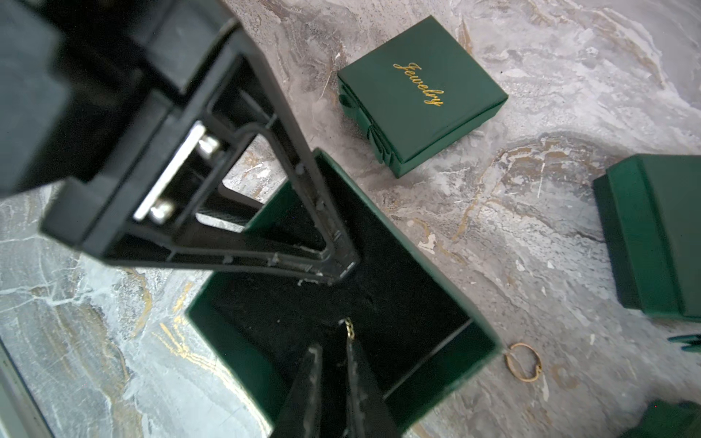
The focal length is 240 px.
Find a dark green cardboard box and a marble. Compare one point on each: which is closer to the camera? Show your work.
Dark green cardboard box: pixel (417, 93), depth ≈ 17.1 cm
Marble: pixel (595, 66), depth ≈ 20.2 cm
Depths: 17.1 < 20.2
Closer to the camera: dark green cardboard box
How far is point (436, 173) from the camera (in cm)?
19.2
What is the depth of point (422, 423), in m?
0.151
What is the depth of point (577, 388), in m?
0.149
